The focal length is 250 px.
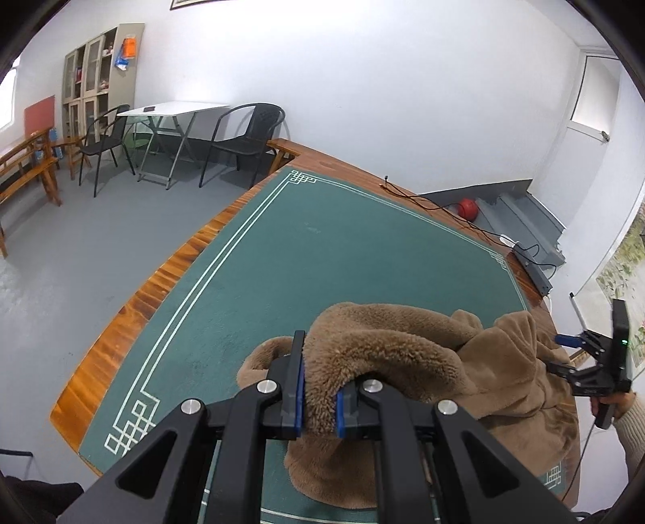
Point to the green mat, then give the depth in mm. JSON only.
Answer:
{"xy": [323, 250], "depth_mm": 446}

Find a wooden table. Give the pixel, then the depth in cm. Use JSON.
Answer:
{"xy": [133, 310], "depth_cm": 26.3}

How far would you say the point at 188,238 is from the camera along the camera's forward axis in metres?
1.451

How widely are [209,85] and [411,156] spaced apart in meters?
2.008

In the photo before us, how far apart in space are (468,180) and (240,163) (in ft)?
7.154

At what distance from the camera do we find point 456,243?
638 mm

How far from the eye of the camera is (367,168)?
1991 millimetres

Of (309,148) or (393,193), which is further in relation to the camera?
(309,148)

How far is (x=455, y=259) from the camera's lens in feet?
1.864

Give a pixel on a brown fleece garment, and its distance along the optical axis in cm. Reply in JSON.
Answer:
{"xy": [407, 351], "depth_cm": 9.0}

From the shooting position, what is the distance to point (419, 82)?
4.568 feet

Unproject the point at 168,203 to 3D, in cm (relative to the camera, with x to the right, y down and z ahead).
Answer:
(-117.3, -56.8, 163.9)

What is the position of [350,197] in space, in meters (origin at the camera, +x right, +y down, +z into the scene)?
(0.087, -0.210, 0.640)

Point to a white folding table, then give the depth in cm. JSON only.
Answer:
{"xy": [173, 111], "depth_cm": 137.9}

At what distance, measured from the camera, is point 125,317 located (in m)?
0.252

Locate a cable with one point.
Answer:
[444, 210]

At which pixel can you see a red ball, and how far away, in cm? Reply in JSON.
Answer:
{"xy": [468, 208], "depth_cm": 180.4}

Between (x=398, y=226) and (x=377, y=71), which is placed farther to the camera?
(x=377, y=71)

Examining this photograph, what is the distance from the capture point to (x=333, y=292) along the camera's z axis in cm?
37.9

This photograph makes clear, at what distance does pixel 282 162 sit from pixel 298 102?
562 mm

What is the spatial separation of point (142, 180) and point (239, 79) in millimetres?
1301

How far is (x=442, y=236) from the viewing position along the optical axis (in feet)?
2.081

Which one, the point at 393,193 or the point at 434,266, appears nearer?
the point at 434,266
